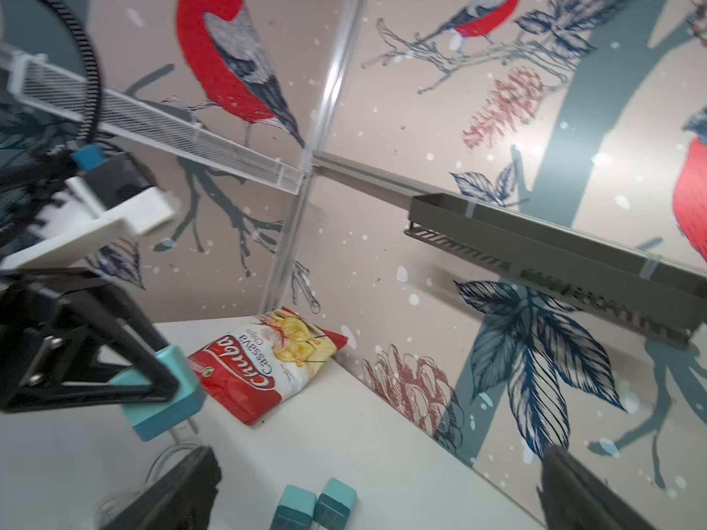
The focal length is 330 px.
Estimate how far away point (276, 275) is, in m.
0.922
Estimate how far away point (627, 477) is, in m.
0.502
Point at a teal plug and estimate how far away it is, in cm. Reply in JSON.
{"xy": [339, 496], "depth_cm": 40.0}
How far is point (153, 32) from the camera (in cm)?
55.7
